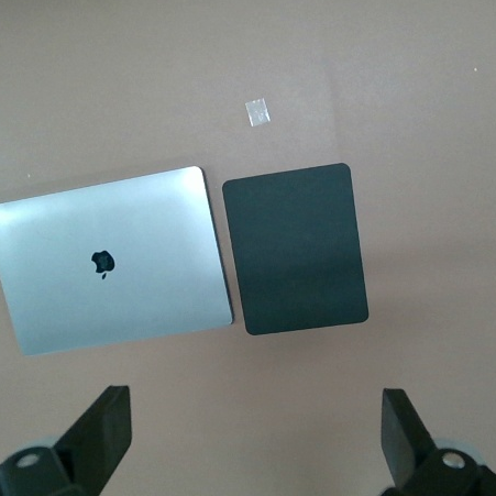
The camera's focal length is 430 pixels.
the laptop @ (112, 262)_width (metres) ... 0.210
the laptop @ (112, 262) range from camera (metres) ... 0.560
